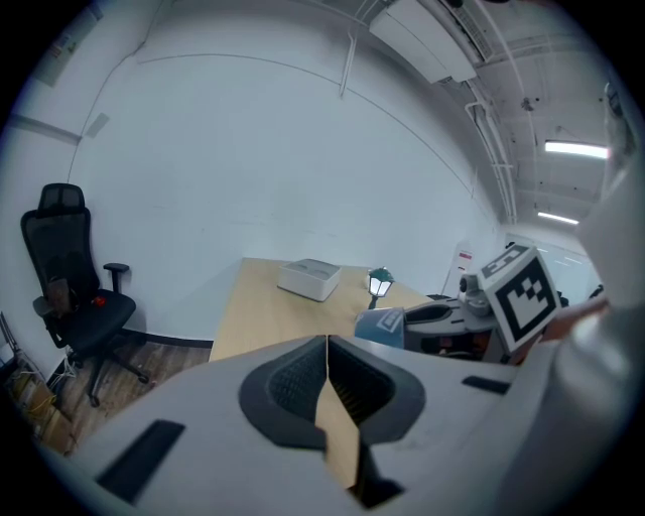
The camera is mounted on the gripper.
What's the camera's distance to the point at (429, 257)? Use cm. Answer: approx. 159.6 cm
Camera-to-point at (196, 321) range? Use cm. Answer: approx. 82.9 cm
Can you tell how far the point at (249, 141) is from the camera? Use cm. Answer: approx. 69.5 cm
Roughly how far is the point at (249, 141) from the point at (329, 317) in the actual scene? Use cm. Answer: approx. 99.6 cm
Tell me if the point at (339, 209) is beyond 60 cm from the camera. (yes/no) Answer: yes
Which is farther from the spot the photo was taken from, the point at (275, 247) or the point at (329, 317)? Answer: the point at (275, 247)
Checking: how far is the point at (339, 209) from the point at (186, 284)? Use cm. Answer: approx. 111.9 cm
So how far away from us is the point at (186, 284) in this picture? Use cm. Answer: approx. 75.9 cm
